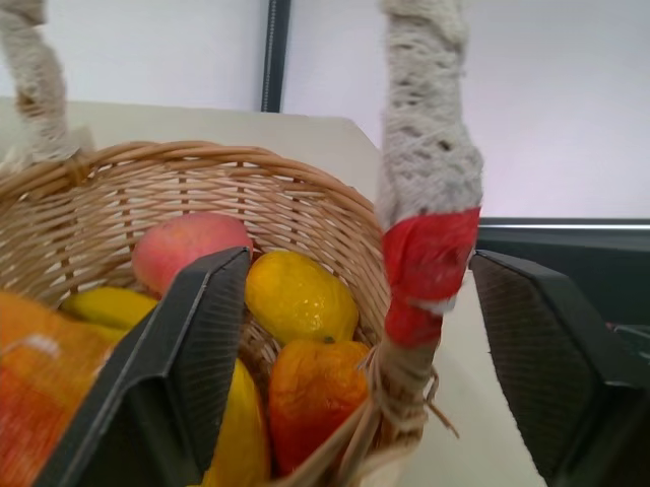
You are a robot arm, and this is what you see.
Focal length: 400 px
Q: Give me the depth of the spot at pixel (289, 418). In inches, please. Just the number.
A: 6.2
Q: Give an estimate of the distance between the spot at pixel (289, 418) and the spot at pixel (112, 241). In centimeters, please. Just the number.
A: 15.5
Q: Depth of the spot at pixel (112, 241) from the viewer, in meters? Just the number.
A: 0.237
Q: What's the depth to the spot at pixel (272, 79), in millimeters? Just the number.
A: 805
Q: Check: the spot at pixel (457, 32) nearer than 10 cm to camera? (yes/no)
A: Yes.
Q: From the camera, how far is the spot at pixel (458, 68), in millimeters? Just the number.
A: 82
